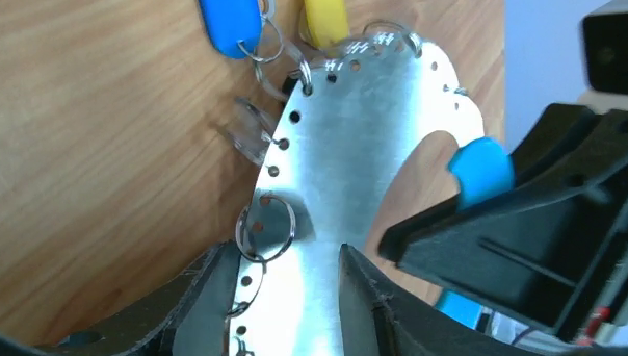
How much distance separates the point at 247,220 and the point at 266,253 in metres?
0.014

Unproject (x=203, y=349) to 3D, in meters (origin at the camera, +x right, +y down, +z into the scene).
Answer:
(-0.027, 0.042, 0.106)

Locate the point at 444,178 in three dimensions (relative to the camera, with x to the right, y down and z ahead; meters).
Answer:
(0.102, 0.001, 0.363)

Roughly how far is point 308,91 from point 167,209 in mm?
57

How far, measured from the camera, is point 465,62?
388 mm

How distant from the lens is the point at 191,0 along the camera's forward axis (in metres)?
0.131

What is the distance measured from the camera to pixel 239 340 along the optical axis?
0.153 m

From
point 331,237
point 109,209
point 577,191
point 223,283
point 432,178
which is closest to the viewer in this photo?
point 109,209

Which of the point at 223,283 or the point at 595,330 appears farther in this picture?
the point at 595,330

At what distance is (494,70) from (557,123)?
291mm

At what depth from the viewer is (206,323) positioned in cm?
10.9

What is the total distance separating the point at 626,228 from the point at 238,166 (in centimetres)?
16.1

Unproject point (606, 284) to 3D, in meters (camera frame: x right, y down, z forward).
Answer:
(0.119, 0.044, 0.187)

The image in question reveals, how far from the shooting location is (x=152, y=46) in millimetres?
120

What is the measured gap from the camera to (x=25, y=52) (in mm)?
93

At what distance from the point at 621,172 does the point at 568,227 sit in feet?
0.098

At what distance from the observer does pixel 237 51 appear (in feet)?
0.465

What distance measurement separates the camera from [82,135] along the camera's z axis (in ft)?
0.345

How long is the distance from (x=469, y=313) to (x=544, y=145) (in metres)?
0.085

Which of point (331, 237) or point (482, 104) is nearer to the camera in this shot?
point (331, 237)

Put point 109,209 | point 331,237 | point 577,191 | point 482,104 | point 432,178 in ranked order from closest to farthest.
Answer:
point 109,209 → point 331,237 → point 577,191 → point 432,178 → point 482,104

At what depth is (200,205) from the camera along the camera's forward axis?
0.459 ft
